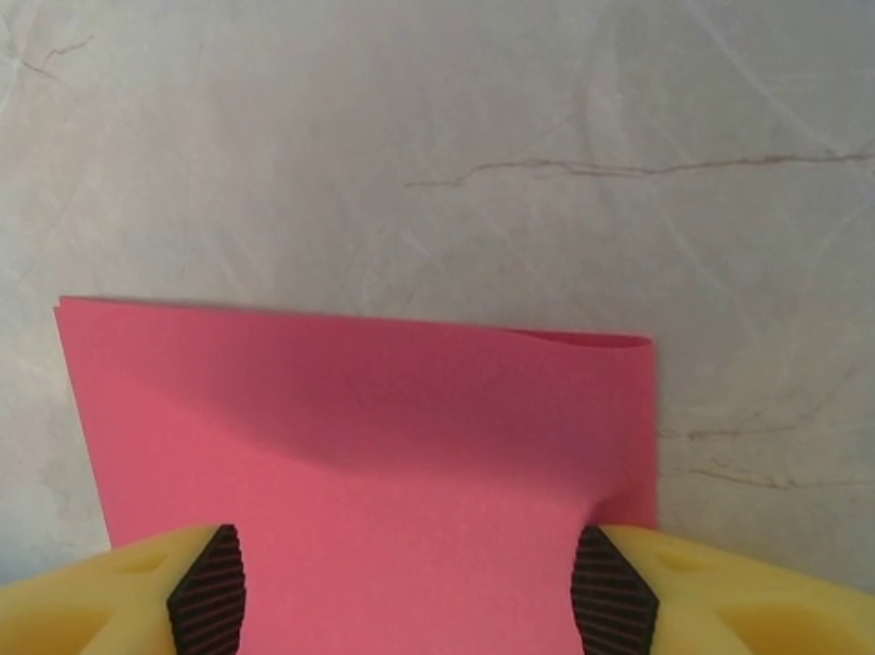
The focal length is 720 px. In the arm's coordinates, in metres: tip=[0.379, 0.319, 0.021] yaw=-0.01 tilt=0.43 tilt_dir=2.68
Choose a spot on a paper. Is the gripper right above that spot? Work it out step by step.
Paper: pixel (373, 452)
Spot straight below the gripper: (435, 523)
Offset right in the picture ≈ -0.010 m
Offset up in the picture ≈ 0.009 m
Picture right, in the arm's axes = (cos(yaw), sin(yaw)) = (cos(-0.01), sin(-0.01)) = (1.000, -0.010)
Picture up, in the arm's axes = (-sin(yaw), cos(yaw)) = (0.010, 1.000)
Move = offset right × picture right + offset up × picture up = -0.010 × (1.000, -0.010) + 0.009 × (0.010, 1.000) = (-0.010, 0.009) m
Target = tip + move = (0.379, 0.319) + (-0.010, 0.009) = (0.369, 0.328) m
Length of the move = √((-0.010)² + 0.009²) = 0.013 m
Lined up (within 0.02 m)? 0.013 < 0.02, so yes
